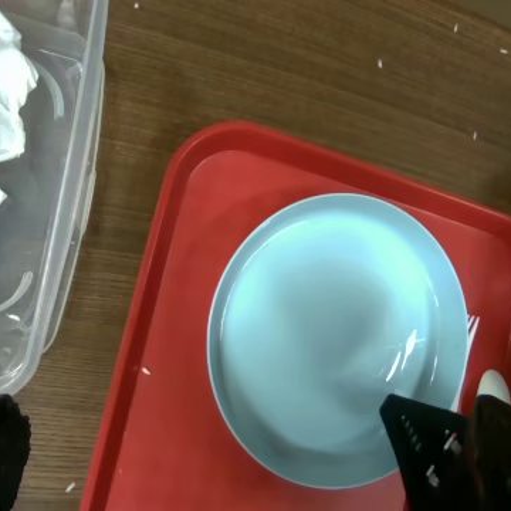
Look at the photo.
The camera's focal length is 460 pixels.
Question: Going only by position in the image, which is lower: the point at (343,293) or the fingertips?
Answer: the fingertips

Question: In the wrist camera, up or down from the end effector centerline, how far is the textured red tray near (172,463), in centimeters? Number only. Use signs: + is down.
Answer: 16.0

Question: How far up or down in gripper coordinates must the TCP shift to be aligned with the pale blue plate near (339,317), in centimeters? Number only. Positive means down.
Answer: 10.0

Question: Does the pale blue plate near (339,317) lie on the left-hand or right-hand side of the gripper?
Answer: right

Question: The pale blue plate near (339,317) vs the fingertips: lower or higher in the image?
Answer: higher

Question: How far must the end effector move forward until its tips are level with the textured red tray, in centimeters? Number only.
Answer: 12.2

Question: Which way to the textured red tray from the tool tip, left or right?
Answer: left

